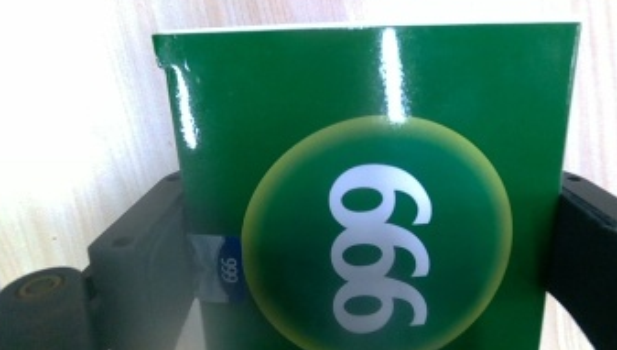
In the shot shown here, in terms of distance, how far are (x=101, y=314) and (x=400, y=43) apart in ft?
0.225

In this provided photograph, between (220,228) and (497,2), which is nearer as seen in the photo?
(220,228)

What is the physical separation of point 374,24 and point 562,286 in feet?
0.212

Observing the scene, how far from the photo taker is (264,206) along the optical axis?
0.078 meters

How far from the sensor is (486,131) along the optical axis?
0.072m

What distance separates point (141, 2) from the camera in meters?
0.164

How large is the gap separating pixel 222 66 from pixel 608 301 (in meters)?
0.080

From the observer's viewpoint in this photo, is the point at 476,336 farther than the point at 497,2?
No

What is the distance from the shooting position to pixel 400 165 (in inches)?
2.89

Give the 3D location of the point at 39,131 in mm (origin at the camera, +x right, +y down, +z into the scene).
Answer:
(-119, -20, 181)

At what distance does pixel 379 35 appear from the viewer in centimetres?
6.7

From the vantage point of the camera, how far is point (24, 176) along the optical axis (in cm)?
18.7

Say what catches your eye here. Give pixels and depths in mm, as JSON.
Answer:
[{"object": "green box", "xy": [368, 209], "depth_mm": 76}]

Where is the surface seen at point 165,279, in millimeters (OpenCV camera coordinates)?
(-26, 19, 75)

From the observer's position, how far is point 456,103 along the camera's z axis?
0.230ft

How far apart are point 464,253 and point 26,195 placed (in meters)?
0.195

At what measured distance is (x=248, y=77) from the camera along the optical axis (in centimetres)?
7.1

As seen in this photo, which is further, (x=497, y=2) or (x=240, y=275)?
(x=497, y=2)
